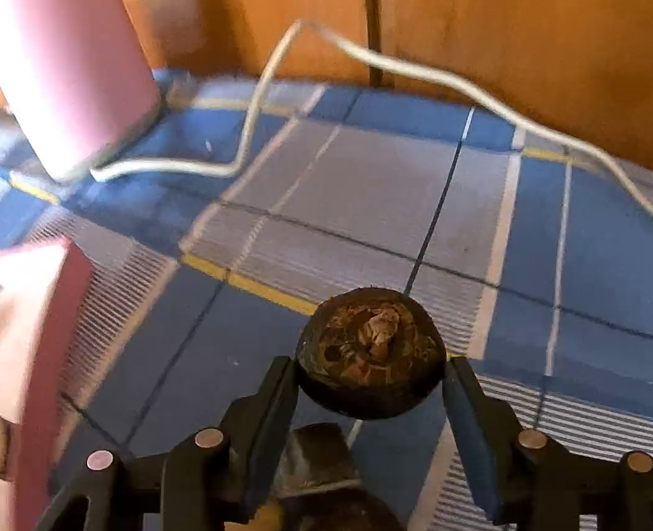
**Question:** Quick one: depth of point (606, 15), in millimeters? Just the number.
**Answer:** 178

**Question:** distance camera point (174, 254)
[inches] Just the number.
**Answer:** 8.7

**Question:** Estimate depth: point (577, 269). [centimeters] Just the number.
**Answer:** 18.2

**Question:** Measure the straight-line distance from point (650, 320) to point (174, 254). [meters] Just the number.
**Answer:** 0.283

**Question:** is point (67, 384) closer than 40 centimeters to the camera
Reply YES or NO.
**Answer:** YES.

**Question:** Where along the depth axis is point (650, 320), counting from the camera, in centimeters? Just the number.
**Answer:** 15.3

